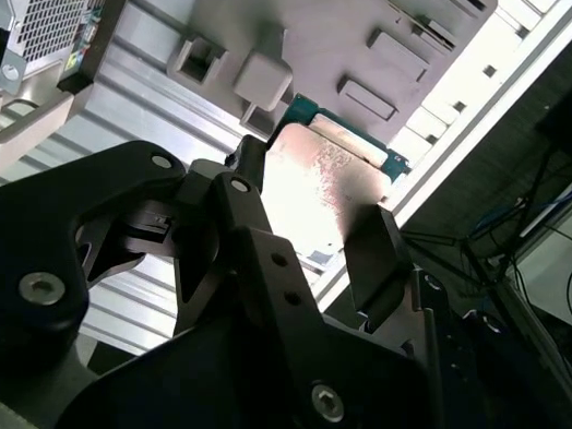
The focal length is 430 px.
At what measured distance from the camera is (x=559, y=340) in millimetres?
1640

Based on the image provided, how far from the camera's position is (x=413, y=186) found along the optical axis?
18.05 inches

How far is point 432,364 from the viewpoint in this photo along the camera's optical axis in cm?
8.5

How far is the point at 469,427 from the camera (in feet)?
0.241

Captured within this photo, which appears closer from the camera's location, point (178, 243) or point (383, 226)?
point (178, 243)

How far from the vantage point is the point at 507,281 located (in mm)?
1197

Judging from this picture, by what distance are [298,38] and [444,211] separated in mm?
1183

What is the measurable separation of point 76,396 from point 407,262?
0.097 m

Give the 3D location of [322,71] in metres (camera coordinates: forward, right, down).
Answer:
(0.389, 0.033, -0.128)

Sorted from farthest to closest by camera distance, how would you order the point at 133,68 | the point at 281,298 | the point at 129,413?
the point at 133,68 > the point at 281,298 > the point at 129,413

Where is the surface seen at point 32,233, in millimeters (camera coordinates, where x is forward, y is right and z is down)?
(71, -42, 3)

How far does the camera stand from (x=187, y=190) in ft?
0.357

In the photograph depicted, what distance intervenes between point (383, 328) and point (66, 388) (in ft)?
0.265

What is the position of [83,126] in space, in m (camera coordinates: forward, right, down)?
(0.422, -0.199, -0.087)

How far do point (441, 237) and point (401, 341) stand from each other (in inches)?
53.32

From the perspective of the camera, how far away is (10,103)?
282mm

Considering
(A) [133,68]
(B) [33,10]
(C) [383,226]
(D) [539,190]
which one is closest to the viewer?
(C) [383,226]

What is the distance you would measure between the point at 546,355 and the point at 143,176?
1.320 metres

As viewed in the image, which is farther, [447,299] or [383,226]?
[383,226]

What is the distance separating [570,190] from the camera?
1.130m

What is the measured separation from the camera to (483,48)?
1.263 ft

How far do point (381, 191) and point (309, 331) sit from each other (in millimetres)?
84
